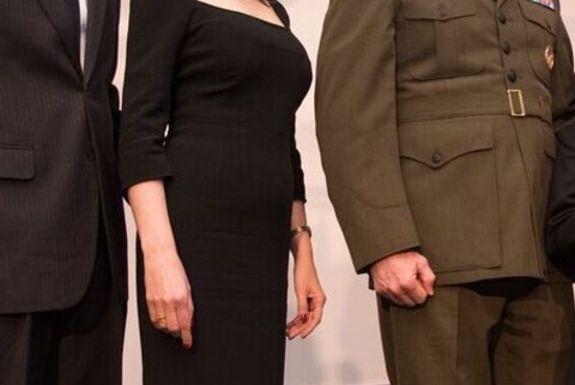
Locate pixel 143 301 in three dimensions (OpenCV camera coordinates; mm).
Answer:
(-238, 181, 1928)

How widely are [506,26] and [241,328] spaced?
875 mm

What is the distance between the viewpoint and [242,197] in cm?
196

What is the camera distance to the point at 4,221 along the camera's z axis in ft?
5.84

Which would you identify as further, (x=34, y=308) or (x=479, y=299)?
(x=479, y=299)

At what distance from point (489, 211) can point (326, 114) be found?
0.39m

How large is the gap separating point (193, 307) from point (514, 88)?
835mm

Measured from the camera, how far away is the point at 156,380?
1.92 metres

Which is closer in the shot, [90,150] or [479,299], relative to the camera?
[90,150]

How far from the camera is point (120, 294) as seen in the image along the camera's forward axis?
1947mm

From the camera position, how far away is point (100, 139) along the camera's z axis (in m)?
1.90

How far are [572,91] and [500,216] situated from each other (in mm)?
466

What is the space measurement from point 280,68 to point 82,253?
0.49 metres

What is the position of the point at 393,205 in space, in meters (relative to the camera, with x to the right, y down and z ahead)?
(0.21, 0.03, 2.18)

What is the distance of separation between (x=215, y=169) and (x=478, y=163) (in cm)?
58

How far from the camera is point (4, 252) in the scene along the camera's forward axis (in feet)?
5.82

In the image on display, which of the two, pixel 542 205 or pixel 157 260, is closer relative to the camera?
pixel 157 260

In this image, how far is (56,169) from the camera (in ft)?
5.98

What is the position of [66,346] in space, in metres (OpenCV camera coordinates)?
(-0.35, 0.24, 1.88)

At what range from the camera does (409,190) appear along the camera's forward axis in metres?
2.25

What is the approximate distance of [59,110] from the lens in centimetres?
184
